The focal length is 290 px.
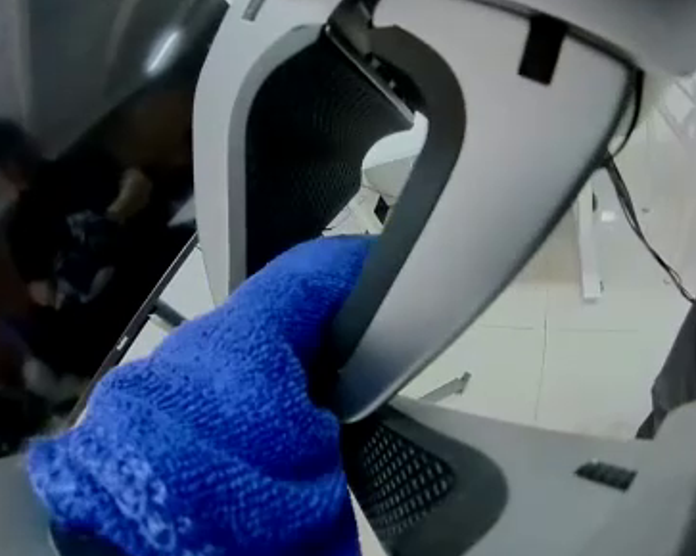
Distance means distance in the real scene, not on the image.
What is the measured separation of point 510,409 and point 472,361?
0.23m

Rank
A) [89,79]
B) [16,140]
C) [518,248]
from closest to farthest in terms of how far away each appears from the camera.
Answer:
[518,248] → [16,140] → [89,79]

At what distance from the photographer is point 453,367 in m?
1.11

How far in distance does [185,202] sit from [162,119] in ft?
0.44

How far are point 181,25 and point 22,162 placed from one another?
35.4cm

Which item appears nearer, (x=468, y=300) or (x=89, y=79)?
(x=468, y=300)

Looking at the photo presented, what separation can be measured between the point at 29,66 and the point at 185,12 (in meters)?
0.29

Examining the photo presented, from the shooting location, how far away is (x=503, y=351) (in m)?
1.05

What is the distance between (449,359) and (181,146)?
1.14 m

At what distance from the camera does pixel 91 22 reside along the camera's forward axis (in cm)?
21.6

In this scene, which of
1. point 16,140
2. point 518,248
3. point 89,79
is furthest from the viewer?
point 89,79

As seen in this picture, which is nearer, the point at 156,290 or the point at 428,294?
the point at 428,294

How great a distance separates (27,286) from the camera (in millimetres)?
208

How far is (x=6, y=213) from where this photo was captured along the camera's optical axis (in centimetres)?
18.1

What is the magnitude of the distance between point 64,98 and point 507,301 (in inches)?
55.89

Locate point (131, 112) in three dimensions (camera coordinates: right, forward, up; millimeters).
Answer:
(-295, 293, 238)

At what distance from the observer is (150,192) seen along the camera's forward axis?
329mm

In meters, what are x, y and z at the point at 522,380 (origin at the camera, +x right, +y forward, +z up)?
(0.609, 0.955, -0.351)

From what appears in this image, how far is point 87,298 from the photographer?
268 millimetres

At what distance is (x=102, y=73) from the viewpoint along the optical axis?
9.81 inches

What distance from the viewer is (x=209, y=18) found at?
374 mm

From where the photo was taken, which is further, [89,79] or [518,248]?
[89,79]

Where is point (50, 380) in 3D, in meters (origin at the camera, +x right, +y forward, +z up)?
(-0.353, 0.229, -0.140)
